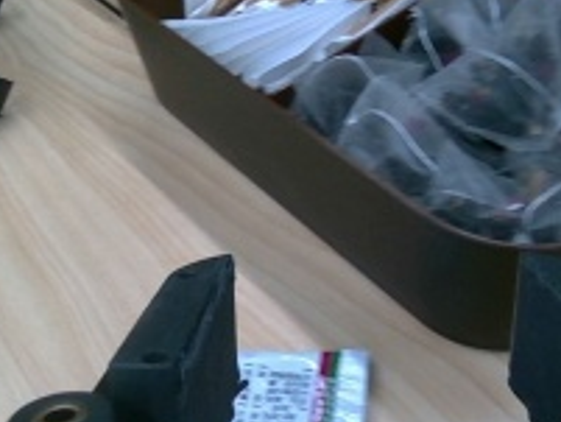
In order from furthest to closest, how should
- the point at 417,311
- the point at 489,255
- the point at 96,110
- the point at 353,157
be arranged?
the point at 96,110 → the point at 417,311 → the point at 353,157 → the point at 489,255

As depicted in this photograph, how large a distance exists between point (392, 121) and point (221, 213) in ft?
0.313

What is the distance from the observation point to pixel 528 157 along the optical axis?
0.198 m

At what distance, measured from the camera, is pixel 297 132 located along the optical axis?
20.5cm

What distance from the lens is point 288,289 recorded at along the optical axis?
237 mm

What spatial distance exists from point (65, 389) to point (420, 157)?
15.4 centimetres

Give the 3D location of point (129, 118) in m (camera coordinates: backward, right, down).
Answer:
(-0.316, -0.075, -0.046)

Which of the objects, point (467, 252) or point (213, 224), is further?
point (213, 224)

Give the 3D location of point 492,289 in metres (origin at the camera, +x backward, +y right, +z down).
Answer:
(-0.176, 0.064, 0.023)

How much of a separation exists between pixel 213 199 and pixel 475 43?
0.126m

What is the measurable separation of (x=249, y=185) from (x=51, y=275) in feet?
0.300

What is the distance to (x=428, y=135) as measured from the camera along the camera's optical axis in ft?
0.667

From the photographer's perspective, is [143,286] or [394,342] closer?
[394,342]

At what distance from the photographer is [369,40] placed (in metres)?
0.242

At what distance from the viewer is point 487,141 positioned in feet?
0.679

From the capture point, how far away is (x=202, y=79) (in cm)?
24.9

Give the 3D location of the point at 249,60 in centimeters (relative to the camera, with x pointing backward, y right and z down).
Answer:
(-24.1, -1.1, -5.8)

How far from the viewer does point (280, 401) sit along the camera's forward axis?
20.3 cm

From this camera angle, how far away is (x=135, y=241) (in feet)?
0.864

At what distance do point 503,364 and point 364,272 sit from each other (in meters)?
0.061

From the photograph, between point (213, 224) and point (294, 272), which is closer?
point (294, 272)

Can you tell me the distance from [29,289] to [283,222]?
10.8cm

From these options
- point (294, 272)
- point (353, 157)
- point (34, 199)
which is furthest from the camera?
point (34, 199)
